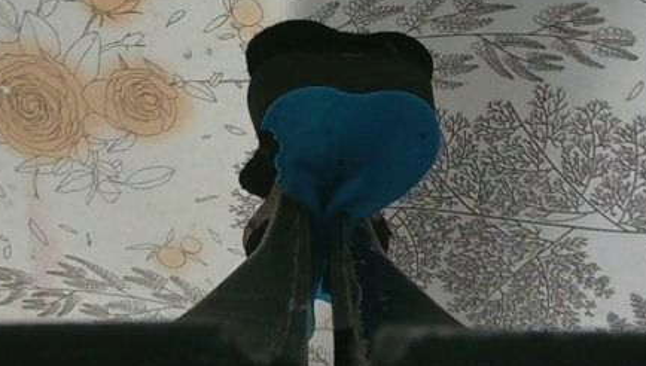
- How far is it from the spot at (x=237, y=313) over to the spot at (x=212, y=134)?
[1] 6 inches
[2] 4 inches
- [1]
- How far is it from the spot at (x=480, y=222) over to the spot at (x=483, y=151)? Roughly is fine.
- 1 inch
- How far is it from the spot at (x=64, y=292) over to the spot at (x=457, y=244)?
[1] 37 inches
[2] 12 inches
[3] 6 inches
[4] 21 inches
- [3]
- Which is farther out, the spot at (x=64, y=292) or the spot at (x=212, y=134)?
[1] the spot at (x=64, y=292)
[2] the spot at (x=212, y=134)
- [1]
